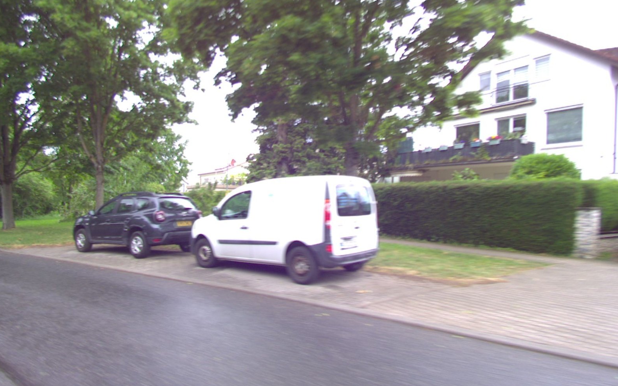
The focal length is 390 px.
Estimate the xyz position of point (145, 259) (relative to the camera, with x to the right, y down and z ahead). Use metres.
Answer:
(-3.93, 1.56, 9.22)

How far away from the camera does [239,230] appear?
24.3 ft

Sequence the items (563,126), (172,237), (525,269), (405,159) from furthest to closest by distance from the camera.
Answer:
(405,159)
(563,126)
(172,237)
(525,269)

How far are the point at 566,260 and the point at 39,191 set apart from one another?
113 ft

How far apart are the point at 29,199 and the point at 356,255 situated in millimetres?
37078

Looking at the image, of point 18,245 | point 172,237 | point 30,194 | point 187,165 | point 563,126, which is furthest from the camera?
point 187,165

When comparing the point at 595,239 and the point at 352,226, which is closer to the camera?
the point at 352,226

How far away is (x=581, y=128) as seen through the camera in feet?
62.4

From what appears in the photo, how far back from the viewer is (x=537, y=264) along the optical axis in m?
8.34

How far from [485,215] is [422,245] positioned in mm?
2085

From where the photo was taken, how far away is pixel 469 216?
40.0ft

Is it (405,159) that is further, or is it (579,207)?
(405,159)

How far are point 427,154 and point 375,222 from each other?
56.7 ft

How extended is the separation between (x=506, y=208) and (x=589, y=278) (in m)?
4.65

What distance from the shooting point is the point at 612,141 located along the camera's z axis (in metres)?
18.3

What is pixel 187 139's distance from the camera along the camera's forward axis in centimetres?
7651

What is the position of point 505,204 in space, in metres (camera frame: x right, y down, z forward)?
(5.57, 0.33, 11.33)

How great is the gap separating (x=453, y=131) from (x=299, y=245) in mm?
20637

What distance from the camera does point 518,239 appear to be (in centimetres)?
1107

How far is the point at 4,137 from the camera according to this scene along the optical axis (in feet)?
57.9

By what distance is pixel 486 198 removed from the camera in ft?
38.7

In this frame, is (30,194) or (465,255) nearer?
(465,255)

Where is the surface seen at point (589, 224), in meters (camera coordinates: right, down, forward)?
(6.83, 0.76, 9.79)
